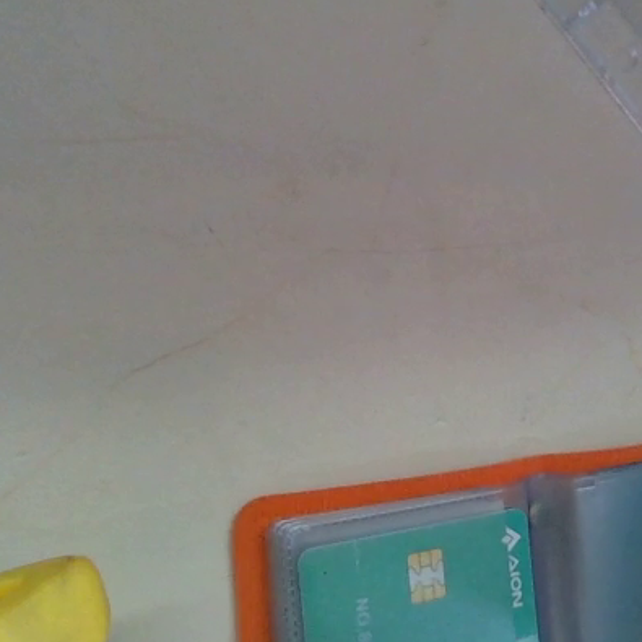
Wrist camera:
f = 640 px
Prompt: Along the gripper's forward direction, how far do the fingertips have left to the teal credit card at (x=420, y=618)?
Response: Roughly 3.1 cm

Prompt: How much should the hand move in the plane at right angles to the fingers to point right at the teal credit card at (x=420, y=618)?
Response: Left by 0.0 cm, then down by 4.1 cm

